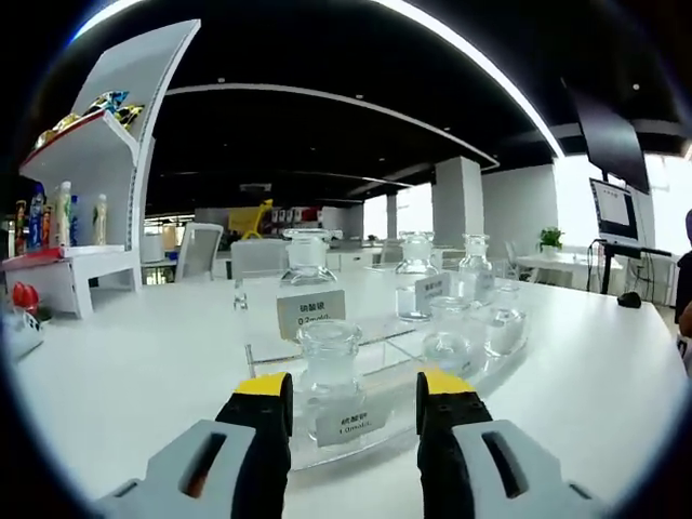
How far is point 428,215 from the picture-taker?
507.7cm

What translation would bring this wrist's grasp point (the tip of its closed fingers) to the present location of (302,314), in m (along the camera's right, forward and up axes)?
(-0.033, 0.031, 0.015)

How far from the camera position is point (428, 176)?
197.55 inches

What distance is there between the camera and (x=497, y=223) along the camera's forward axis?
4342 mm

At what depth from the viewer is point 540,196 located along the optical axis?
3332 millimetres

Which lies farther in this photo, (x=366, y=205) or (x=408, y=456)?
(x=366, y=205)

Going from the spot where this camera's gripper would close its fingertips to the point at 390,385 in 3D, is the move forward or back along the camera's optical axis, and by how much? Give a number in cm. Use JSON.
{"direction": "forward", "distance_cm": 1.9}

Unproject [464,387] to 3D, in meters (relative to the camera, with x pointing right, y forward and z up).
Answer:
(0.045, 0.075, -0.050)

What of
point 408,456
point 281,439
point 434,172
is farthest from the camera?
point 434,172

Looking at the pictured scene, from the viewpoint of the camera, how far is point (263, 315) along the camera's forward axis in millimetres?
161

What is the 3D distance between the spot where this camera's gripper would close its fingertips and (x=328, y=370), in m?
0.02

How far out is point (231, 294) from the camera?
60.6 centimetres

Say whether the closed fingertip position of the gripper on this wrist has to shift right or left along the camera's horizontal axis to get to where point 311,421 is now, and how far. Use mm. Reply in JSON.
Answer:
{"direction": "left", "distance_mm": 22}

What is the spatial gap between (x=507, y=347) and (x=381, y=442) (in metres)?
0.19

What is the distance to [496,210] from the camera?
4.34m

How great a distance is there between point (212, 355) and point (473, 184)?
4.66 meters

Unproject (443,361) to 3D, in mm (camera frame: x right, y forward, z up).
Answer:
(74, 165, -80)

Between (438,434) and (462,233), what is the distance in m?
4.31

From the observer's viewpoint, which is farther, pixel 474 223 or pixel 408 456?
pixel 474 223

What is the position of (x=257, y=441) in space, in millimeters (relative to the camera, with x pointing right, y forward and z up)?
(-30, 52, -57)

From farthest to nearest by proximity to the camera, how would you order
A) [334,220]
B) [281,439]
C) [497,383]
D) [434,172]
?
[334,220]
[434,172]
[497,383]
[281,439]

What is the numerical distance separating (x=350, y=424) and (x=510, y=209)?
17.598 feet

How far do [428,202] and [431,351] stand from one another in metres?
5.41

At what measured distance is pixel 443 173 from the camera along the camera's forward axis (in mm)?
4113

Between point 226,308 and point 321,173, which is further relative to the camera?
point 321,173

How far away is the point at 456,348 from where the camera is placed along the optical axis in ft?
0.57

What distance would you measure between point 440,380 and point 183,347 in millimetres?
349
